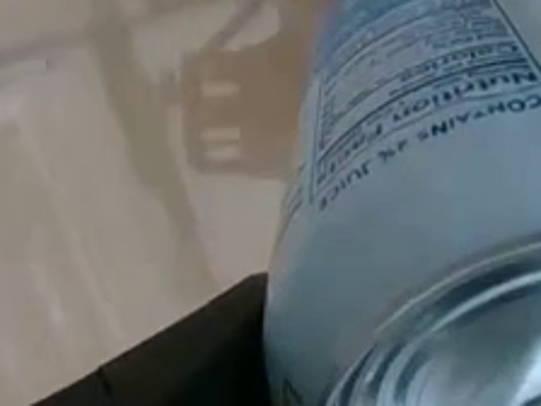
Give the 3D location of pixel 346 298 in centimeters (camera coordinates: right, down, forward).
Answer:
(0.7, 0.9, 7.3)

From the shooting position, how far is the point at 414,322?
6.9cm

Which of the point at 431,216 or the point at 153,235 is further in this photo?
the point at 153,235

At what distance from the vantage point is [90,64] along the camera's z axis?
7.77 inches

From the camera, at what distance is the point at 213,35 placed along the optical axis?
0.633 ft

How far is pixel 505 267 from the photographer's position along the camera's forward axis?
6.6cm

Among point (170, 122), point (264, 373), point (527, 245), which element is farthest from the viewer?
point (170, 122)

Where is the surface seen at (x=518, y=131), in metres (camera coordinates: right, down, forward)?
(0.024, -0.007, 0.073)

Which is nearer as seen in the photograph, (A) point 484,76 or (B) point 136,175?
(A) point 484,76

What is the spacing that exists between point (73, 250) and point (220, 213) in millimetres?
37

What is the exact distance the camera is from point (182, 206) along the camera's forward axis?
205 mm

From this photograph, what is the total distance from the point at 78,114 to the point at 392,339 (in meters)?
0.146

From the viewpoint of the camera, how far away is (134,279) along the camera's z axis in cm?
21.1

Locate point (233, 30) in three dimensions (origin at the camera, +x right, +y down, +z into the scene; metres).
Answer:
(-0.008, -0.041, 0.192)

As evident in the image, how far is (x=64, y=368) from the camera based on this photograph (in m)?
0.219

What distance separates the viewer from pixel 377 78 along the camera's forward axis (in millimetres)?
92

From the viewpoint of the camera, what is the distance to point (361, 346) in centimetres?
6.9

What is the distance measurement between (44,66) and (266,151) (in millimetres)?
54

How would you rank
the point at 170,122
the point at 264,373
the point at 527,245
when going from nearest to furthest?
the point at 527,245 < the point at 264,373 < the point at 170,122

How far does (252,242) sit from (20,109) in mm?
63

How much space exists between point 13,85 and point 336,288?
0.480 feet

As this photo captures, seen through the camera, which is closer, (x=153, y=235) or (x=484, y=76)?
(x=484, y=76)
